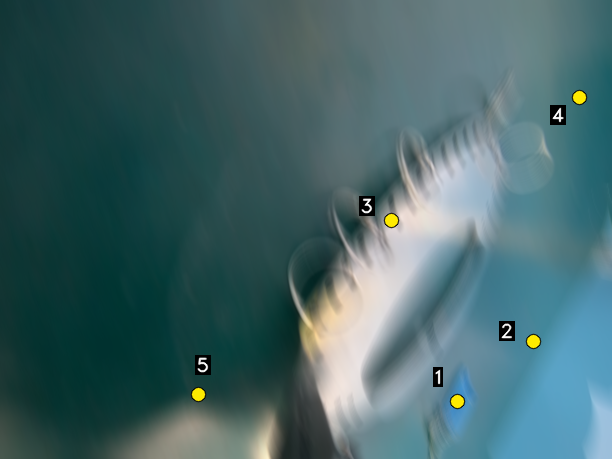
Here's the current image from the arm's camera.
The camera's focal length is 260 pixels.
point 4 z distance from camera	21 centimeters.
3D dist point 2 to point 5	48 centimeters.
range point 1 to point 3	21 centimeters.
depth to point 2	37 centimeters.
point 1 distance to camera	22 centimeters.
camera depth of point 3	11 centimeters.
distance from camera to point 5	8 centimeters.
